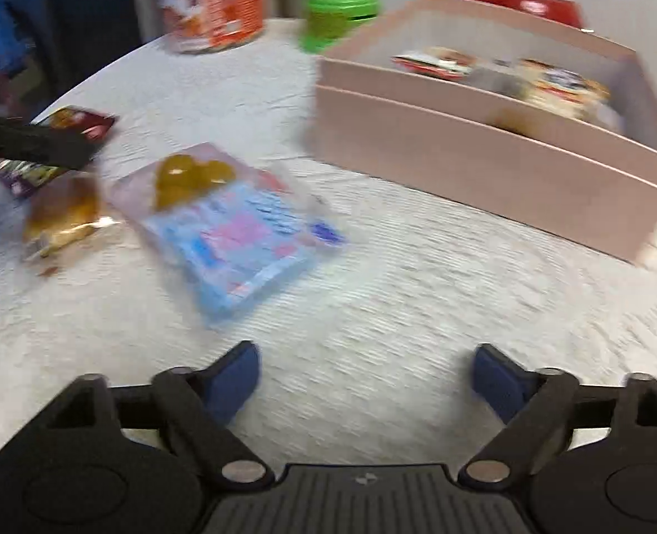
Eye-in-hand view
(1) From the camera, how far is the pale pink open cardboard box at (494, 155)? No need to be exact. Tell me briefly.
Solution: About 19 cm.
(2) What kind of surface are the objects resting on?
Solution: A white textured tablecloth
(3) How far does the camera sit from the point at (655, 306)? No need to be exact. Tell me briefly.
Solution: Around 16 cm.
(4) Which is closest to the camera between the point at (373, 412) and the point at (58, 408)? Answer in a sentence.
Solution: The point at (58, 408) is in front.
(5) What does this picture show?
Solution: It shows a gripper's view of a white-covered table with colorful plastic packets and an open box holding more packets.
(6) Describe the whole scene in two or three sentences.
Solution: A black gripper with blue pads on its fingers faces a table with a white textured covering. A few shiny plastic-wrapped packets lie on the left, and an open pale pink box with more packets inside sits at the upper right. Behind them are a container with a green lid and an orange-red patterned container.
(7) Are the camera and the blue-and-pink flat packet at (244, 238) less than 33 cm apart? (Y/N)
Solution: Y.
